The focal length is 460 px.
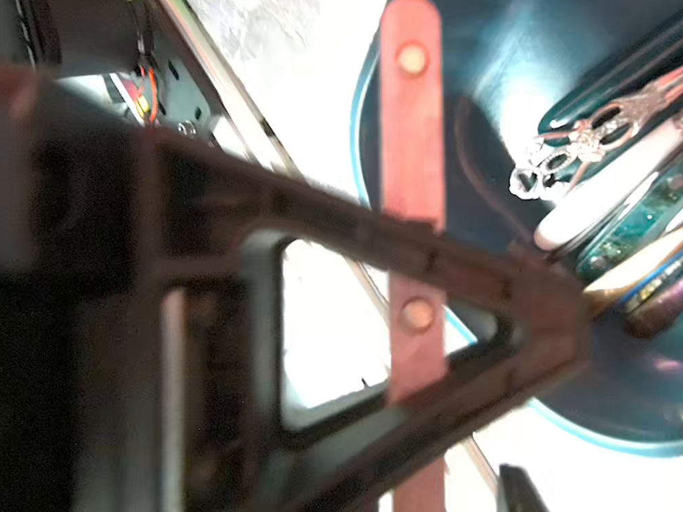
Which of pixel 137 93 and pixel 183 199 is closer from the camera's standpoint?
pixel 183 199

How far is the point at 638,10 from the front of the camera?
5.74 inches

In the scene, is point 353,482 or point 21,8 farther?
point 21,8

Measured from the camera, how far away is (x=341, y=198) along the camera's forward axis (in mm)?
75

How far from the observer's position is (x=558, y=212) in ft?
0.599

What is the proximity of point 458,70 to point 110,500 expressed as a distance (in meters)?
0.182

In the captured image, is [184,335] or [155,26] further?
[155,26]

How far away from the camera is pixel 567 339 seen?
0.276ft

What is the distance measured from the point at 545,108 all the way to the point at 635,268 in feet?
0.239

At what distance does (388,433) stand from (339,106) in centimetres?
22.4

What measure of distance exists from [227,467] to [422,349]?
0.036 metres

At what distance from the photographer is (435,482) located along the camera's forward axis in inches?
3.44

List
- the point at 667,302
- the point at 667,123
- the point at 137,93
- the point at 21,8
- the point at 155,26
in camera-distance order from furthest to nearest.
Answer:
the point at 137,93
the point at 155,26
the point at 21,8
the point at 667,302
the point at 667,123

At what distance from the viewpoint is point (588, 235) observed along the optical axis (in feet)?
0.583

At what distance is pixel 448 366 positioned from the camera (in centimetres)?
8.8

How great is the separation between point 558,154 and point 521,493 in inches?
5.04

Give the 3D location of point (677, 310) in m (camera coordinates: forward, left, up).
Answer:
(0.160, -0.133, -0.020)

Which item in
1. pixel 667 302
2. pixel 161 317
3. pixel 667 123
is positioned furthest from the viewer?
pixel 667 302

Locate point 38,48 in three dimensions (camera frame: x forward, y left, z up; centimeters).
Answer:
(31.9, 17.7, 11.8)

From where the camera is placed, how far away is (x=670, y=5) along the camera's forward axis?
138 mm

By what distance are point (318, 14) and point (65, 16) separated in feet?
0.568

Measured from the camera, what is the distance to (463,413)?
0.268 feet

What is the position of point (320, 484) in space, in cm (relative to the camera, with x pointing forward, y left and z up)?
(7.4, 0.2, -3.2)
